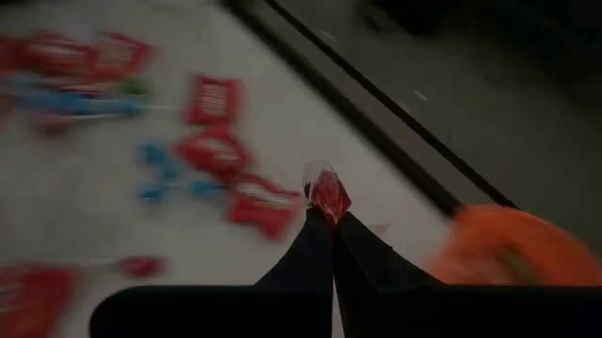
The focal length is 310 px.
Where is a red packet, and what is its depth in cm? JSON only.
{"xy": [216, 93], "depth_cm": 41.7}
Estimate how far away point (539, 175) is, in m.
1.627
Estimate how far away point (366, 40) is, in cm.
204.1
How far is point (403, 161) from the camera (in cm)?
41.0
